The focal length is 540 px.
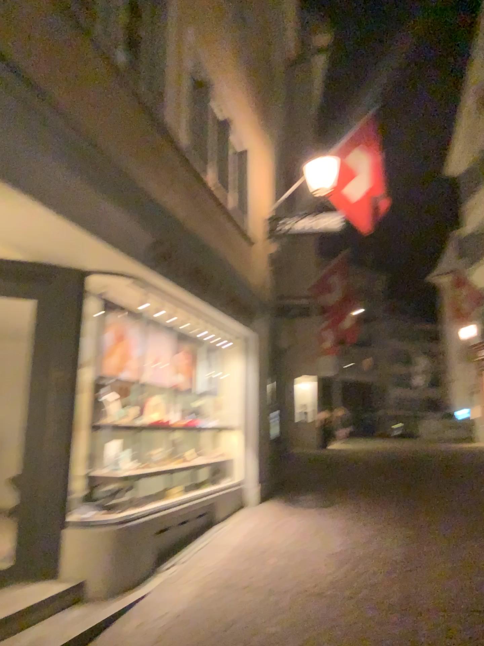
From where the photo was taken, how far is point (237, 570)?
4570 mm

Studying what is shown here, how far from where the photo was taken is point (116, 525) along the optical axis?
426 centimetres

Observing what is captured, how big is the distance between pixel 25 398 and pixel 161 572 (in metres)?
1.88

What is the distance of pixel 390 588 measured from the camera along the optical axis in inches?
165

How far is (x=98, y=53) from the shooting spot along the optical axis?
425cm

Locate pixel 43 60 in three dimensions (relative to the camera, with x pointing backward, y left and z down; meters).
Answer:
(-3.33, 1.23, -1.58)

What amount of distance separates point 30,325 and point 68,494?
1.32 m

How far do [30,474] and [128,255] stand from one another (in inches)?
71.6

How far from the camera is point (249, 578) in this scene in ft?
14.4

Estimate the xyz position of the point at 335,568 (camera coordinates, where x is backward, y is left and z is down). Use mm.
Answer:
(-4633, -812, 2166)

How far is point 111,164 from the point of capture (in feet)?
13.7

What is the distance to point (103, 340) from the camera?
4.87 metres

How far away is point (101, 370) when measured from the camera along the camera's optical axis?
4797mm

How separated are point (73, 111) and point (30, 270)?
1263mm

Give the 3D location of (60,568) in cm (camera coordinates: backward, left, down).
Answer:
(-387, 130, 181)

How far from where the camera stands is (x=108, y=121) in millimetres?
4152
